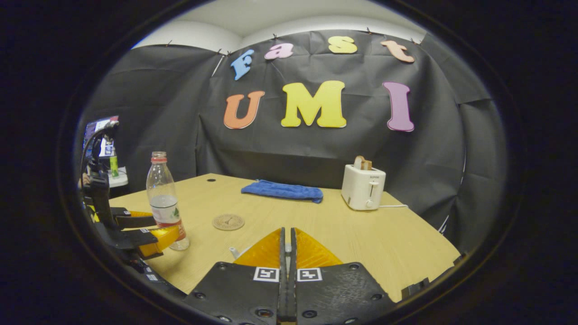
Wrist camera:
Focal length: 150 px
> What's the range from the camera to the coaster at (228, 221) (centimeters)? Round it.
roughly 35 centimeters
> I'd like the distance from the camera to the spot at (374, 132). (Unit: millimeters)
roughly 590 millimeters
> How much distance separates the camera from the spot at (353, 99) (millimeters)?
roughly 614 millimeters
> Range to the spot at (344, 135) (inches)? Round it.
roughly 26 inches
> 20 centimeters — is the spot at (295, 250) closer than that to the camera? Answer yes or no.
yes
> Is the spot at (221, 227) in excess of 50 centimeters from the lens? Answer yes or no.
no
